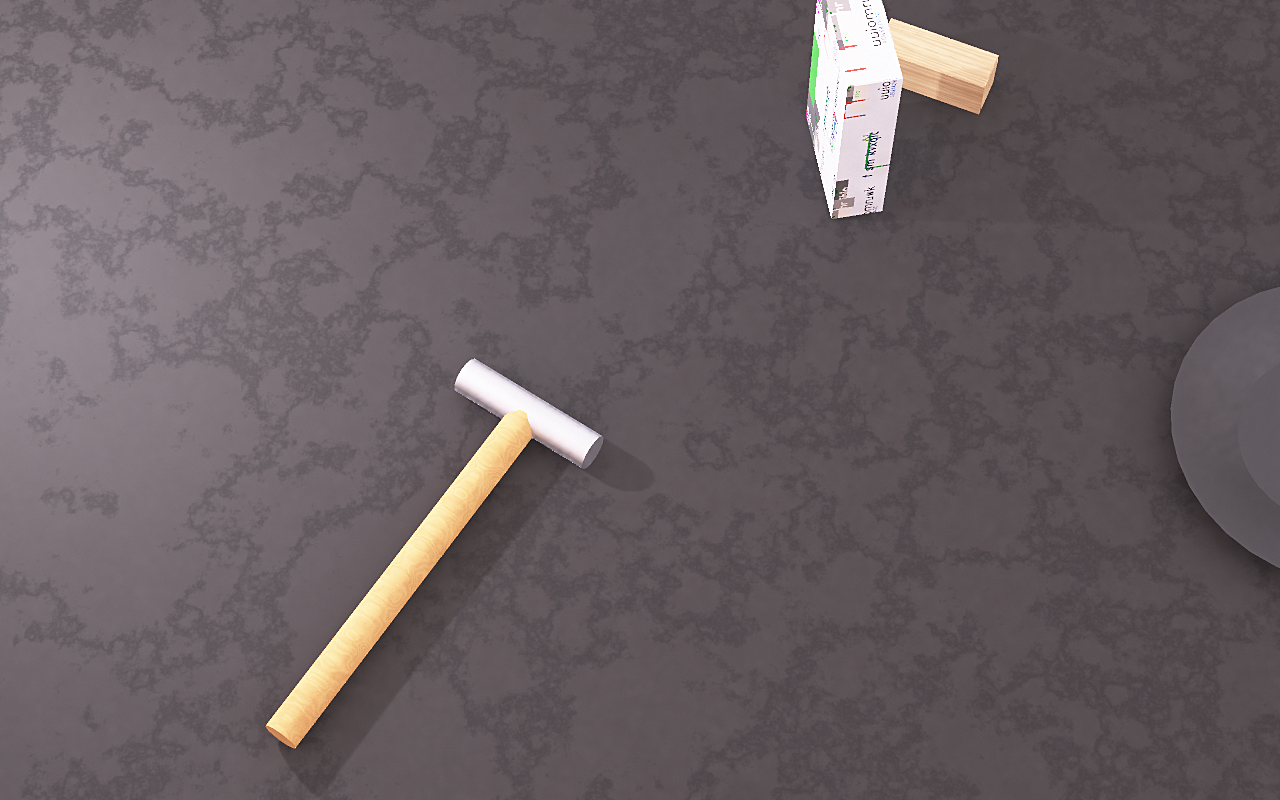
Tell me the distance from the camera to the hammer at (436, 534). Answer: About 5.2 ft.
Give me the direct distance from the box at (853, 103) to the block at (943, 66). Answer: About 0.6 ft.
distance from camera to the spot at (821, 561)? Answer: About 5.3 ft.
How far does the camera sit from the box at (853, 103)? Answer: About 5.2 ft.
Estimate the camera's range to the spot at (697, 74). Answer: About 5.8 ft.
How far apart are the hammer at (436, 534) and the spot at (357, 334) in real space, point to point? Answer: About 0.6 ft.
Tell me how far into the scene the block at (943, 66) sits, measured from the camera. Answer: About 5.7 ft.
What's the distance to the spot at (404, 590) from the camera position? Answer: About 5.2 ft.
